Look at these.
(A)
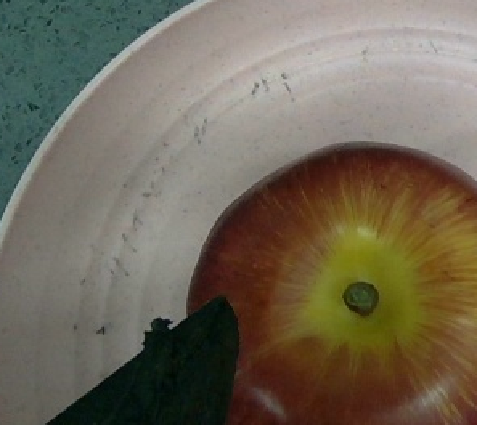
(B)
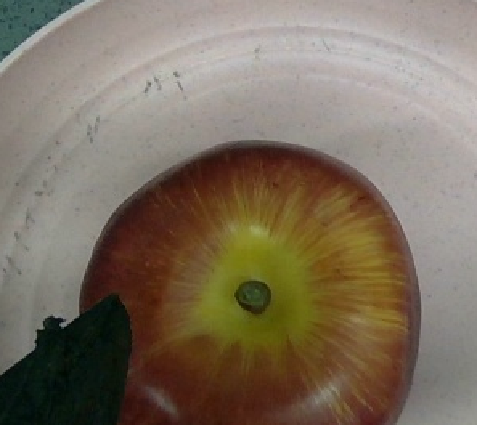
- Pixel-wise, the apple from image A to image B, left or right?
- Left.
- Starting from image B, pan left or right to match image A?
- Left.
